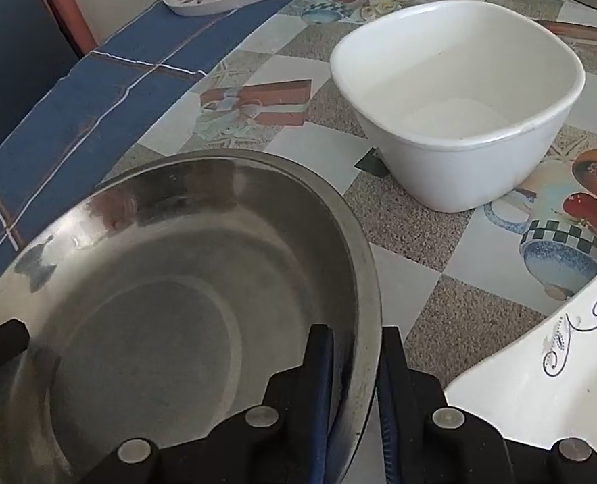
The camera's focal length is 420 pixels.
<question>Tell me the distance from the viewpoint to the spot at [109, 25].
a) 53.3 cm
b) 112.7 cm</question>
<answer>b) 112.7 cm</answer>
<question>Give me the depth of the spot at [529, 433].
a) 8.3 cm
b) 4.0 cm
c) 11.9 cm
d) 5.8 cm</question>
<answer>c) 11.9 cm</answer>
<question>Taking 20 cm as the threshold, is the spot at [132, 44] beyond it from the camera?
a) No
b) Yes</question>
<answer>b) Yes</answer>
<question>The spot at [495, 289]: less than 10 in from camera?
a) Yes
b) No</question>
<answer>a) Yes</answer>
